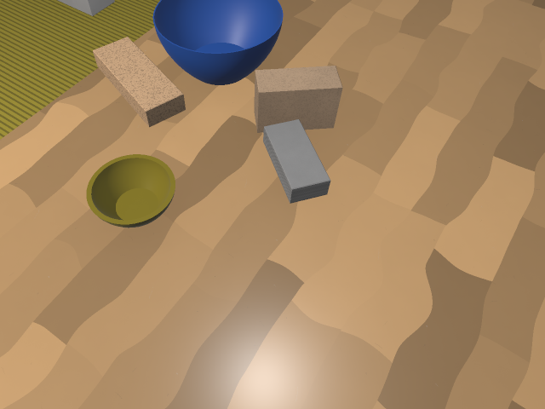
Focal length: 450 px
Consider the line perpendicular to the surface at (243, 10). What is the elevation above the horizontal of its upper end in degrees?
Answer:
Approximately 25 deg.
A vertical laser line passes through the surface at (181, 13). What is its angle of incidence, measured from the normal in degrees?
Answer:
Approximately 68 deg.
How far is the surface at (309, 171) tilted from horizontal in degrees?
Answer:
Approximately 0 deg.
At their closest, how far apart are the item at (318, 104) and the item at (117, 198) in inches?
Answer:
Approximately 4.8 in.
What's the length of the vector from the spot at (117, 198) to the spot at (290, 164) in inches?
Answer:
Approximately 7.1 in.
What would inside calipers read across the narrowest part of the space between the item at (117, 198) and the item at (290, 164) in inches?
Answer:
Approximately 4.3 in.
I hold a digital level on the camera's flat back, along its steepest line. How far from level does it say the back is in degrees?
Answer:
Approximately 36 deg.
